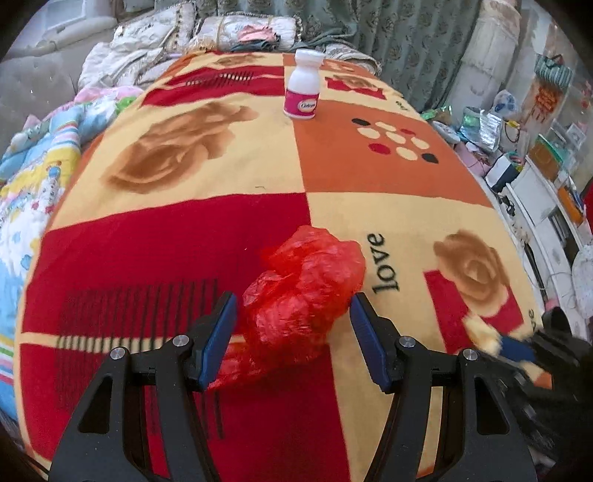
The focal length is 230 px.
Looking at this photo, what's the depth of the pink label at pixel 300,104? I need it in inches.
11.4 inches
Looking at this photo, what's the depth of the patterned blanket at pixel 208,156? I need it in inches.
9.1 inches
Looking at this photo, what's the depth of the point at 301,161? I need it in inches.
9.6 inches
Looking at this photo, what's the depth of the point at 109,247? I need it in inches.
6.1 inches
Looking at this photo, what's the depth of the point at 329,59? I need it in inches.
26.3 inches
Looking at this photo, what's the depth of the crumpled red plastic bag at pixel 304,292? I need it in inches.
4.1 inches
Depth difference? the point at 213,183 vs. the point at 202,247. I need it in inches.
1.6 inches
